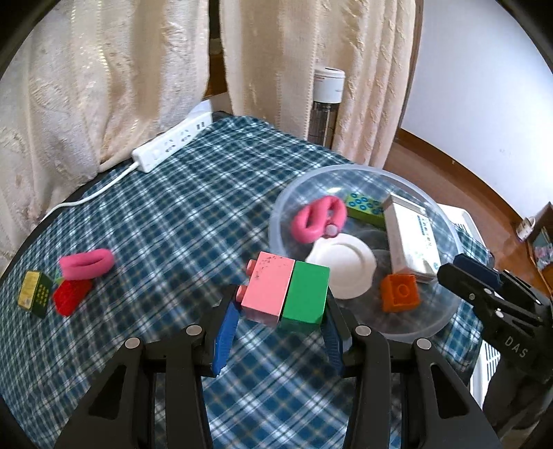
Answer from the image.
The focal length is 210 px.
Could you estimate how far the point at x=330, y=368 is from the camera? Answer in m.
0.14m
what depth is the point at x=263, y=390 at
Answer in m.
0.13m
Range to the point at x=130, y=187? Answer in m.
0.29m
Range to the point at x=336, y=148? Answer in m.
0.84m
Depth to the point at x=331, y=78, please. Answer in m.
0.43m
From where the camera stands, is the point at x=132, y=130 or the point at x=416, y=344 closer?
The point at x=416, y=344
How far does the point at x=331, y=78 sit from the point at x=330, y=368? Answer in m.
0.60m
